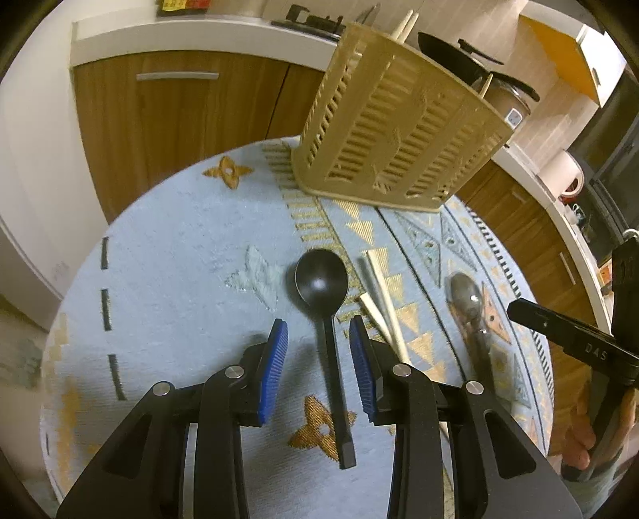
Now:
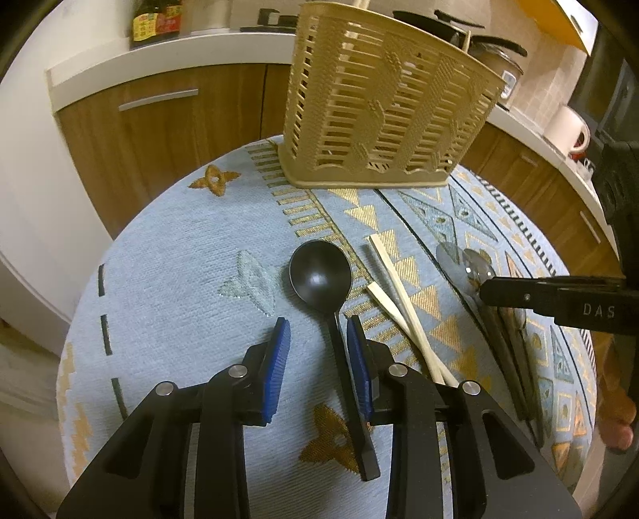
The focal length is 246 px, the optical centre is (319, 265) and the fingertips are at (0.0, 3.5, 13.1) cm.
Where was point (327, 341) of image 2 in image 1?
[322, 340]
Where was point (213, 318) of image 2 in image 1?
[218, 306]
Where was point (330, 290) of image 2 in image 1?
[328, 294]
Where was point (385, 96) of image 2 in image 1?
[405, 128]
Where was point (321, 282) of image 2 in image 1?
[321, 285]
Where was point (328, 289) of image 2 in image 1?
[327, 293]
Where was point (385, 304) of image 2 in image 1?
[374, 314]
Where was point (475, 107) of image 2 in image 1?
[481, 149]
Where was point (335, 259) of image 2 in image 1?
[336, 266]
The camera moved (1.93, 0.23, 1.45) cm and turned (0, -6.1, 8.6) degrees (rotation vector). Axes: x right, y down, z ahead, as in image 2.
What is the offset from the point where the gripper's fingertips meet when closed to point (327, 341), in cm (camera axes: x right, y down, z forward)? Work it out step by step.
Same point in image 1: (322, 340)
Lens distortion: small
Corrected for the turn = (322, 340) rotated by (0, 6.1, -8.6) degrees = (360, 337)
Disparity in x = 360 - 327 = 33 px
Pixels from centre = 360 - 319 = 41 px
Depth = (focal length * move right - pixels from centre * move ahead) / disparity = (246 * 1.93 - 41 * 1.45) / 33 = (474.78 - 59.45) / 33 = 415.33 / 33 = 12.6 cm
Right of the camera = (x - centre x) * depth / focal length = (327 - 319) * 12.6 / 246 = 0.4 cm
Down from the camera = (y - centre y) * depth / focal length = (341 - 265) * 12.6 / 246 = 3.9 cm
Offset = (right, down, depth) - fingertips = (0.4, 3.9, 12.6) - (0.0, 3.5, 13.1) = (0.4, 0.4, -0.5) cm
If I closed now, would that point be between the fingertips? yes
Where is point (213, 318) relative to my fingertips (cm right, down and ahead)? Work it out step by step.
Same point in image 1: (218, 306)
Lens distortion: too large to triangulate
Depth ≈ 12.8 cm
Right of the camera ≈ -6.0 cm
Down from the camera ≈ 3.0 cm
Offset = (right, down, depth) - fingertips = (-6.0, 3.0, 12.8) - (0.0, 3.5, 13.1) = (-6.0, -0.5, -0.3) cm
If I closed now, would that point be between the fingertips? no
